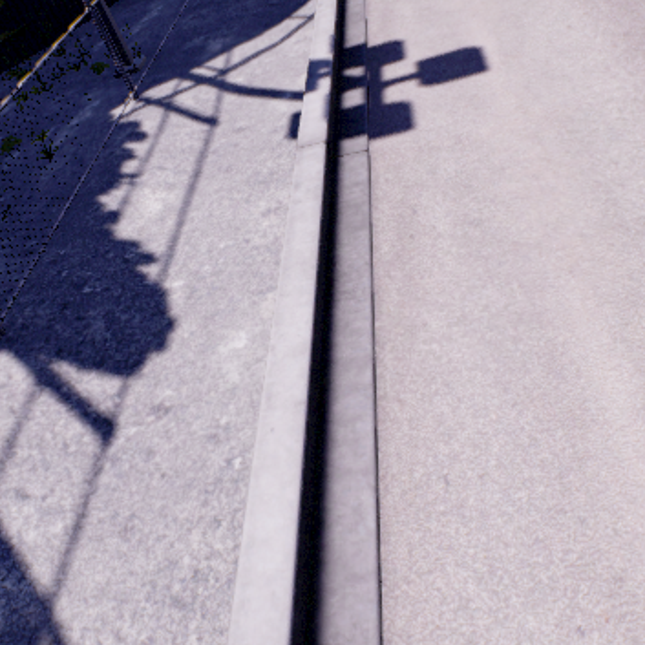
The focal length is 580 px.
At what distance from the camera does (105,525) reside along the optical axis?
4.21m

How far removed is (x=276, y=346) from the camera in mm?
4294

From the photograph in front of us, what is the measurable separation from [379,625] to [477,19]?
7.38 metres

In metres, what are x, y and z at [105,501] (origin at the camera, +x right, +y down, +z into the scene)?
(-1.67, 1.36, 4.35)

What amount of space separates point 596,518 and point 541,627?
0.64 m

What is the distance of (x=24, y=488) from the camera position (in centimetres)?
444

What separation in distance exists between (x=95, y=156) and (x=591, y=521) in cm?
723

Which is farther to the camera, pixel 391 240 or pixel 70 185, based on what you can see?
pixel 70 185

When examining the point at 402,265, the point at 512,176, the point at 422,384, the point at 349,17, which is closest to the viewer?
the point at 422,384

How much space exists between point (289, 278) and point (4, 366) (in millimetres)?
2922

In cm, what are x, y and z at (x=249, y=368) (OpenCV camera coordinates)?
(-64, 38, 490)

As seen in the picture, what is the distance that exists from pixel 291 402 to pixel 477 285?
5.67 ft

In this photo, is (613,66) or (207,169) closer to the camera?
(613,66)

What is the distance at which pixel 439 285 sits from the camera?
15.4 ft

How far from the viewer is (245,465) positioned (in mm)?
4263

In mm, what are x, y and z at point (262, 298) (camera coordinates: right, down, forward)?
(-593, -232, 5453)

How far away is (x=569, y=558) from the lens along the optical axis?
3193mm

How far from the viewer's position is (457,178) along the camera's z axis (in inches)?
219

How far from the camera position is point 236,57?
31.5ft

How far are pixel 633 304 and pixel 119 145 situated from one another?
684cm

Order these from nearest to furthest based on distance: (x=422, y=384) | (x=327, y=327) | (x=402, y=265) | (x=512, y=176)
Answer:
(x=422, y=384)
(x=327, y=327)
(x=402, y=265)
(x=512, y=176)

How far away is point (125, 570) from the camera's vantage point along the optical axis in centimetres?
393

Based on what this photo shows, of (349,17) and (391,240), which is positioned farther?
(349,17)
